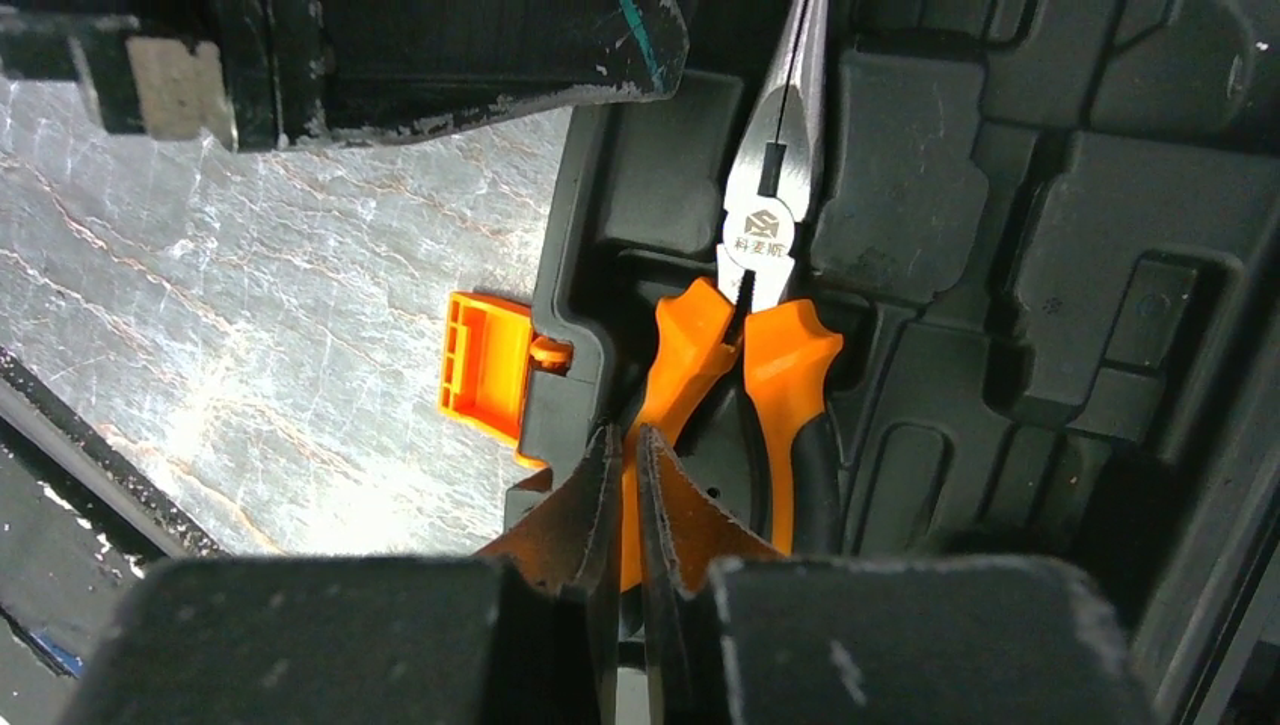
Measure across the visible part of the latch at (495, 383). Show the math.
True size ≈ 3.9 cm
Edge pixels: (483, 430), (517, 304)
Apparent size = √((517 - 483)² + (430 - 304)²) = 131 px
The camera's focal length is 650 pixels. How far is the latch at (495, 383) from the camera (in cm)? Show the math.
Depth = focal length × true size / apparent size = 650 × 3.9 / 131 = 19.4 cm
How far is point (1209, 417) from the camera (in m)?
0.129
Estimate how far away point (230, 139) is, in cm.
6.4
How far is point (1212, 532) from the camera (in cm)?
12.6
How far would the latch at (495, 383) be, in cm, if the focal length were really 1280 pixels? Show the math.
Depth = focal length × true size / apparent size = 1280 × 3.9 / 131 = 38.1 cm
